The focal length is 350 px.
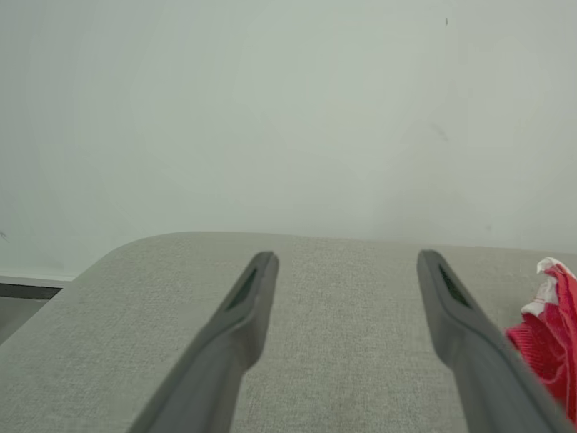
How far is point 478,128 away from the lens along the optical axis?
56.1cm

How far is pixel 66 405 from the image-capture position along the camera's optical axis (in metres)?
0.235

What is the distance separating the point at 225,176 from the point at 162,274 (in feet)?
1.115

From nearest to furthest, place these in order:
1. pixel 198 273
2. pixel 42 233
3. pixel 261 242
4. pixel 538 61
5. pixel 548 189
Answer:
pixel 198 273, pixel 261 242, pixel 538 61, pixel 548 189, pixel 42 233

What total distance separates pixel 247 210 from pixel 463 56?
1.511 ft

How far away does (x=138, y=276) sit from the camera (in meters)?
0.374

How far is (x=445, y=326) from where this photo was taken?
7.7 centimetres

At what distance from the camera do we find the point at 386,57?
0.546 meters

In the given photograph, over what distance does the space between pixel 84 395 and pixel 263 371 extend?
0.118 m

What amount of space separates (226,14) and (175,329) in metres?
0.490

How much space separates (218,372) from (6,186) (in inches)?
36.05

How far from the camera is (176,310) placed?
0.311 m

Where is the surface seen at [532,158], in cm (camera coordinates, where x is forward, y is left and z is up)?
(56.4, -42.5, 10.3)

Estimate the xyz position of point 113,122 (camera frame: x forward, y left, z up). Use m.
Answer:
(0.679, 0.311, 0.167)

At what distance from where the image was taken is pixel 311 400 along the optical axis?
8.39 inches

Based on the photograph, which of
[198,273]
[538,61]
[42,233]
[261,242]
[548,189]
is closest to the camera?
[198,273]

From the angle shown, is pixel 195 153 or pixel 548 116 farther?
pixel 195 153

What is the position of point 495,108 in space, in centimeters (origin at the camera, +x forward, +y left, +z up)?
(54.2, -34.0, 18.0)

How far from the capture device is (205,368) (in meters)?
0.068

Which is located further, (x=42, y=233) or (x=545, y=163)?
(x=42, y=233)

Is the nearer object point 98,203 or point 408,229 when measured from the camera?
point 408,229

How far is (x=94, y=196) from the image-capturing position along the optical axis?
0.754 m

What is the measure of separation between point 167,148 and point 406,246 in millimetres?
480
